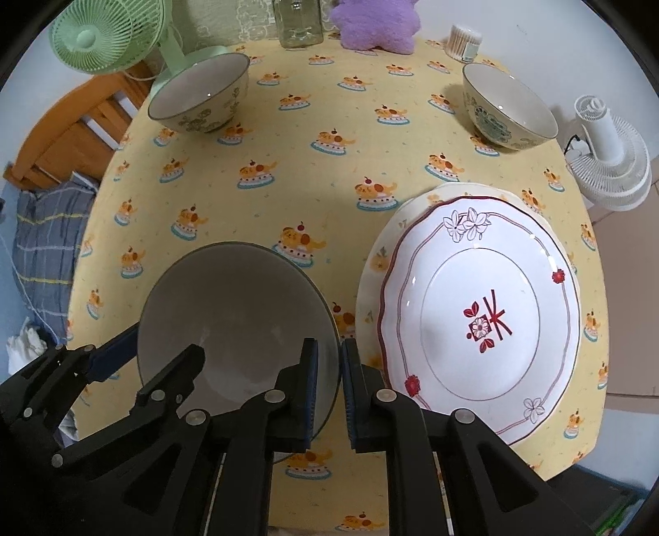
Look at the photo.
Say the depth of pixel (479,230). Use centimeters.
16.0
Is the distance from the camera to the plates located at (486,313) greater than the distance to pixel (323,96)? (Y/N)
N
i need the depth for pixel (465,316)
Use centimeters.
16.1
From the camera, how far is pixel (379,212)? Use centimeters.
20.9
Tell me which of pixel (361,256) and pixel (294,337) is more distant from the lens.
pixel (361,256)
